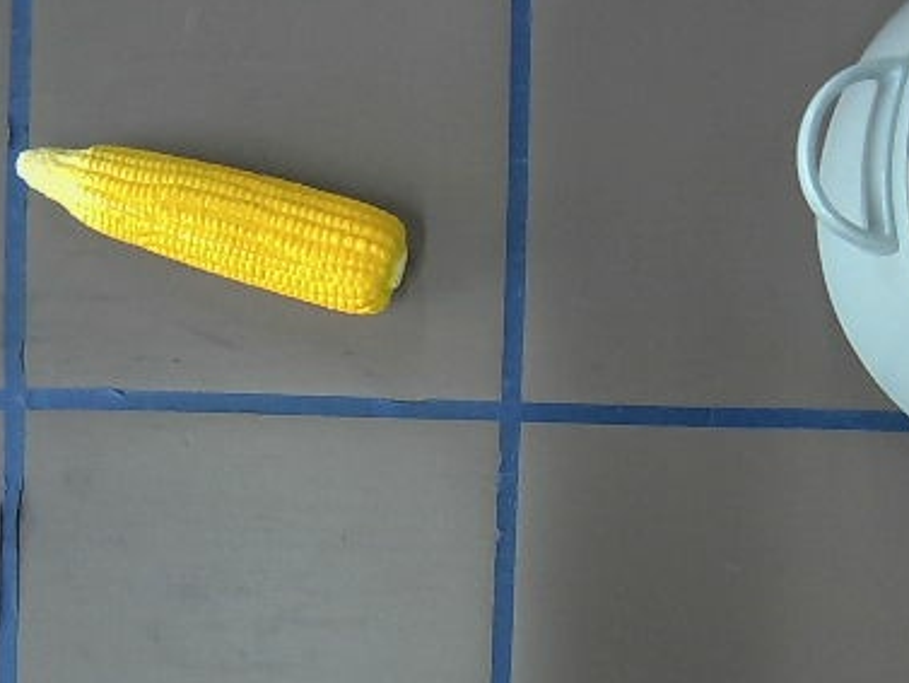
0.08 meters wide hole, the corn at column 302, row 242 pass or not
Yes.

